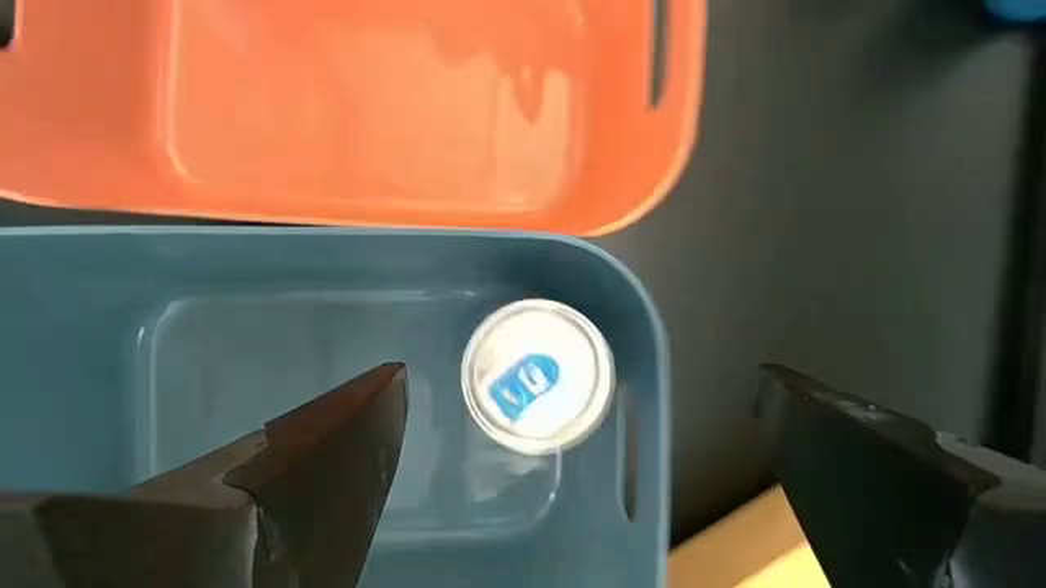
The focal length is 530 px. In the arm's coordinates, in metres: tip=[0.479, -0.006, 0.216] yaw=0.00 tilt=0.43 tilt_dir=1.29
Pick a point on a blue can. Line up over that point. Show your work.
Blue can: pixel (536, 376)
Going straight down, the gripper lands at: (532, 359)
Gap right in the image ≈ 0.002 m
Gap up in the image ≈ -0.006 m
Image right, in the arm's axes = (cos(yaw), sin(yaw)) = (cos(0.00), sin(0.00)) = (1.000, 0.000)
Image up, in the arm's axes = (-sin(yaw), cos(yaw)) = (0.000, 1.000)
Move = gap right * image right + gap up * image up = 0.002 * (1.000, 0.000) + (-0.006) * (0.000, 1.000) = (0.002, -0.006) m
Goal = tip + move = (0.479, -0.006) + (0.002, -0.006) = (0.481, -0.012) m
Length of the move = sqrt(0.002^2 + (-0.006)^2) = 0.006 m
Already lined up (within 0.02 m)? 0.006 < 0.02, so yes
